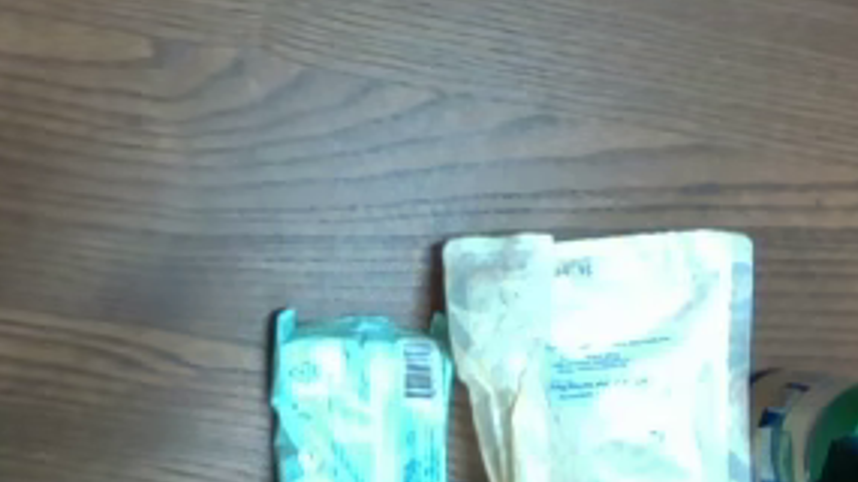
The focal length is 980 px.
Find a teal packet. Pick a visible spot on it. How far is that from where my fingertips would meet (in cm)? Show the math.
Where the fingertips would meet: at (329, 478), depth ≈ 9.5 cm
Teal packet: at (365, 372), depth ≈ 40.3 cm
Ahead = object depth − fingertip depth = 40.3 − 9.5 = 30.8 cm
Right of the fingertips ≈ 1.2 cm
Down from the fingertips ≈ 6.5 cm
Distance = √(ahead² + right² + down²) = √(30.8² + 1.2² + 6.5²) = 31.5 cm
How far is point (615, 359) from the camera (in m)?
0.42
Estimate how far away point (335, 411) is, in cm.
40.0
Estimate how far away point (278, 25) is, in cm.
44.1
